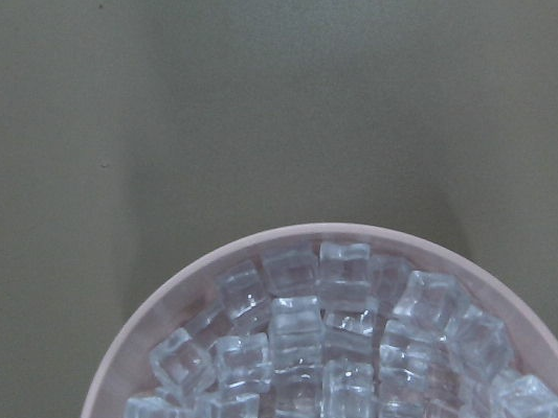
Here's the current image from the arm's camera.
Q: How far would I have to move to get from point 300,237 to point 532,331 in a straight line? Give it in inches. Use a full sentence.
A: The estimated distance from point 532,331 to point 300,237 is 3.7 in.
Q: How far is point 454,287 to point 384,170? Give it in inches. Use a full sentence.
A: Going straight from point 454,287 to point 384,170 covers 3.7 in.
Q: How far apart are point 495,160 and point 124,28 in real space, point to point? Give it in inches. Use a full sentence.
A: Point 124,28 lies at a distance from point 495,160 of about 9.1 in.
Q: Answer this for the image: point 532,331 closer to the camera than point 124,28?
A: yes
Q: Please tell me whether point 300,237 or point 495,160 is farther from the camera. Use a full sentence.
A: Of point 300,237 and point 495,160, the one sitting further away is point 495,160.
